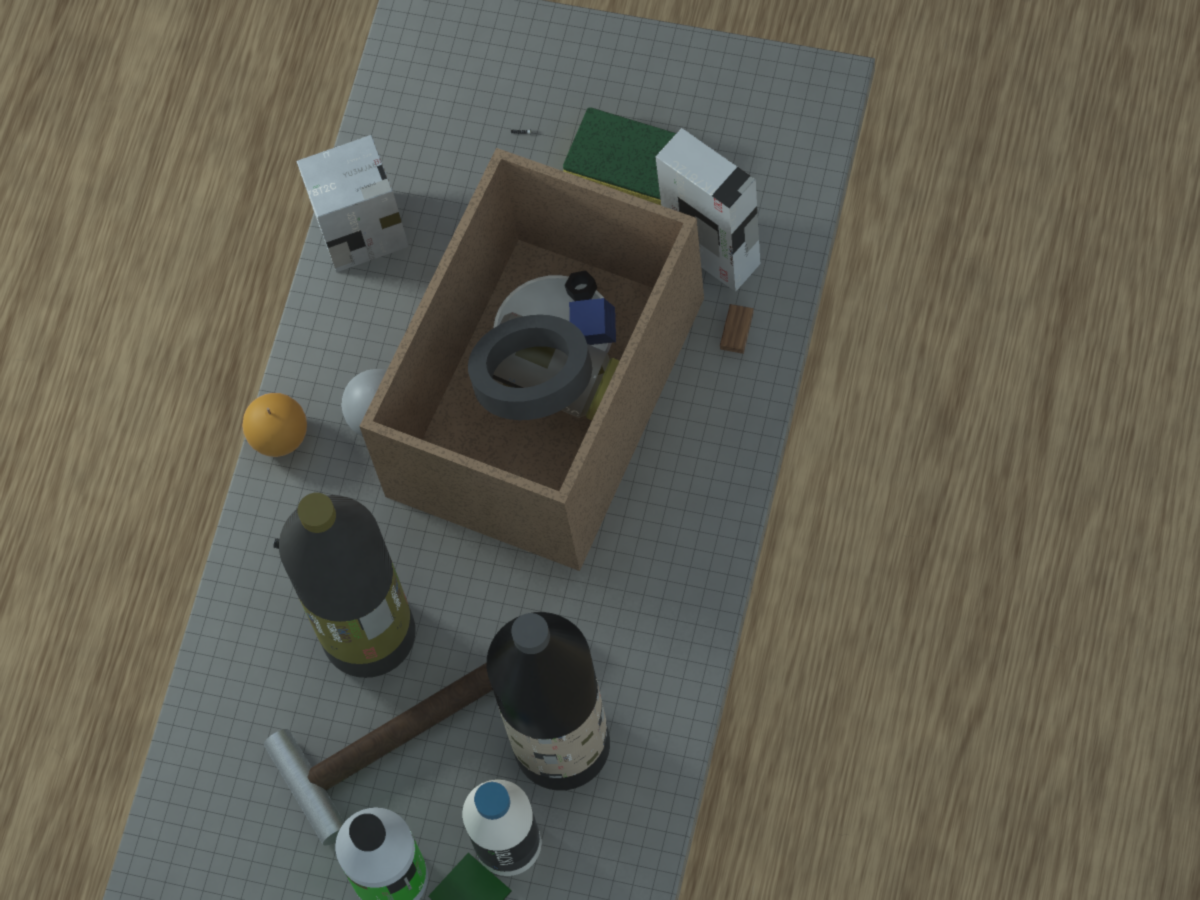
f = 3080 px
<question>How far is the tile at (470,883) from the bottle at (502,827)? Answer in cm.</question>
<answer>around 12 centimetres</answer>
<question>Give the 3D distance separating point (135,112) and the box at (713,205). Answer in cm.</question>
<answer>around 144 centimetres</answer>
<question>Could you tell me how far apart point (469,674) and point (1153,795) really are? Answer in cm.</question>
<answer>around 112 centimetres</answer>
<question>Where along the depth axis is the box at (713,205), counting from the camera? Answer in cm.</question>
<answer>around 282 centimetres</answer>
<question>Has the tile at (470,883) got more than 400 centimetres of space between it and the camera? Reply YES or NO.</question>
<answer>NO</answer>
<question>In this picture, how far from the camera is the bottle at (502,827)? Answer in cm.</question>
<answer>around 265 centimetres</answer>
